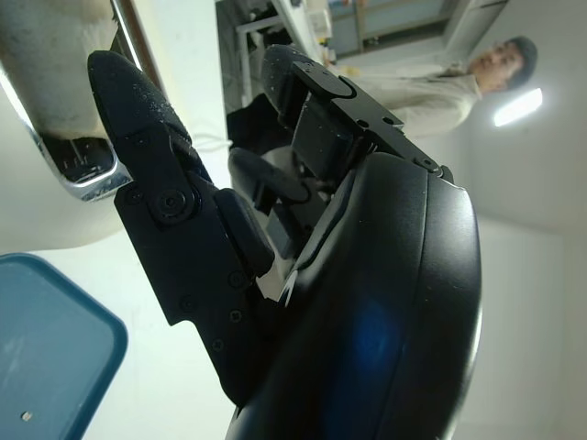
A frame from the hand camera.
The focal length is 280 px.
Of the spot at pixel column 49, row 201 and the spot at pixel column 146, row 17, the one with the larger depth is the spot at pixel column 146, row 17.
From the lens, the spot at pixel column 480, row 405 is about 108.2 in away.
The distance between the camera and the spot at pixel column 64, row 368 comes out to 10.0 in.
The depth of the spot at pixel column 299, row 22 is 48.3 in.
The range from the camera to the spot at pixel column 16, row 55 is 3.9 in.
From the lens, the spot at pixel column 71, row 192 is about 4.6 in away.
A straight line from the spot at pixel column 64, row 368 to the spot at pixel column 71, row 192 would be 9.3 in long.
